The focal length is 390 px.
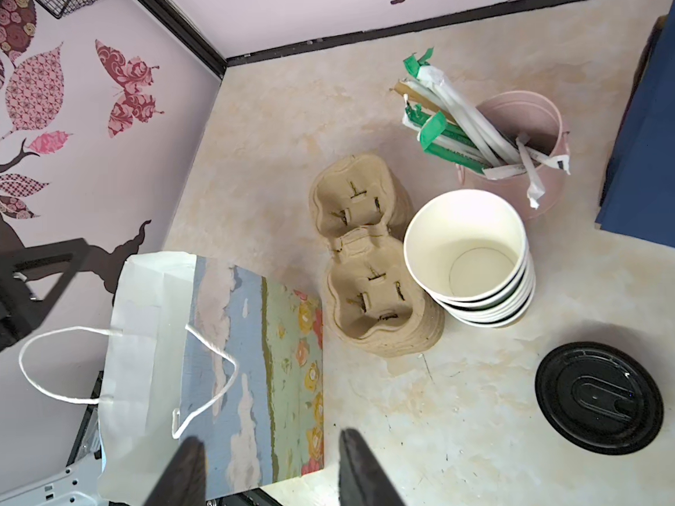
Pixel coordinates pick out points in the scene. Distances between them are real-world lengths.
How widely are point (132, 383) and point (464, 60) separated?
609 mm

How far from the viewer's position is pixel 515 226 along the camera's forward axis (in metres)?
0.32

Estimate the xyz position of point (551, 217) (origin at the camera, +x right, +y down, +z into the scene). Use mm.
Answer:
(239, -40, 500)

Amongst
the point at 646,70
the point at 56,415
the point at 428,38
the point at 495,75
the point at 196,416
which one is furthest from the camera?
the point at 56,415

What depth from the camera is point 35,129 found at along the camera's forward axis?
2.006 feet

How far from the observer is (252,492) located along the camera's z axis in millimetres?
564

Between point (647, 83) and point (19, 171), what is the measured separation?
880 mm

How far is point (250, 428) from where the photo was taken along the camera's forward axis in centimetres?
41.5

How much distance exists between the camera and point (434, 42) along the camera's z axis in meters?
0.64

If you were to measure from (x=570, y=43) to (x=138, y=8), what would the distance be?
76.5cm

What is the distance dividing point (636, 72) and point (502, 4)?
24.0 centimetres

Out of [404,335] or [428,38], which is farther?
[428,38]

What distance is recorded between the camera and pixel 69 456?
77.0cm

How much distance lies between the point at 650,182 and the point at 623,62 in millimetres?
190

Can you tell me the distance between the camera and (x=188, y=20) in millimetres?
812

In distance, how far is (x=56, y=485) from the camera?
0.46m

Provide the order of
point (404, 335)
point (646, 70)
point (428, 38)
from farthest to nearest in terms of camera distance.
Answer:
point (428, 38)
point (646, 70)
point (404, 335)

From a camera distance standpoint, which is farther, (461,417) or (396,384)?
(396,384)

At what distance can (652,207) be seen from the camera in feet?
1.32

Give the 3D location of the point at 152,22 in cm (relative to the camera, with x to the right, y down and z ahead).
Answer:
(-40.2, -46.6, 76.6)

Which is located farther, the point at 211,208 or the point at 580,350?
the point at 211,208

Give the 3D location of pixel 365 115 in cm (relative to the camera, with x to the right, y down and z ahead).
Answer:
(4.0, -21.6, 66.3)

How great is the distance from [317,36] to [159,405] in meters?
0.69
